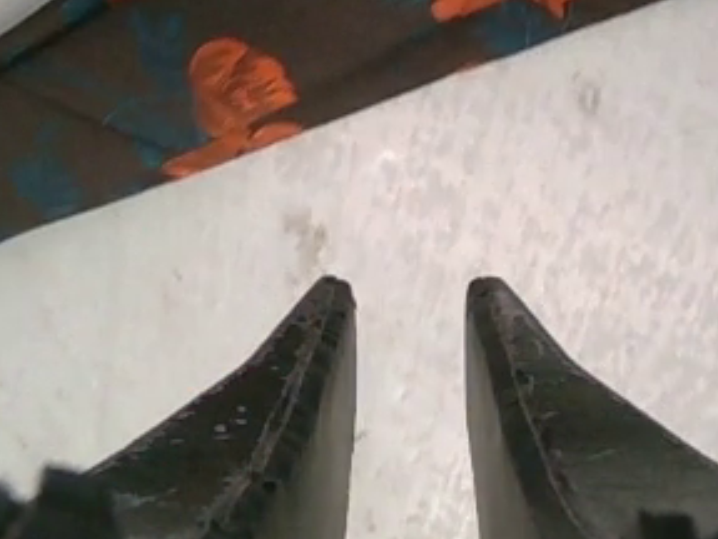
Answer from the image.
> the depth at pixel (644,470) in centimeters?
8.2
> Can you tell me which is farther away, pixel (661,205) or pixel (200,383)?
pixel (200,383)
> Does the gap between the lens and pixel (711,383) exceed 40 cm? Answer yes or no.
No.
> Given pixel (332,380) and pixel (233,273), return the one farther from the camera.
pixel (233,273)
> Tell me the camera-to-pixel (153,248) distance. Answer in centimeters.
25.0
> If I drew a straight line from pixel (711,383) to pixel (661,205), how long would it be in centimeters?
3.8
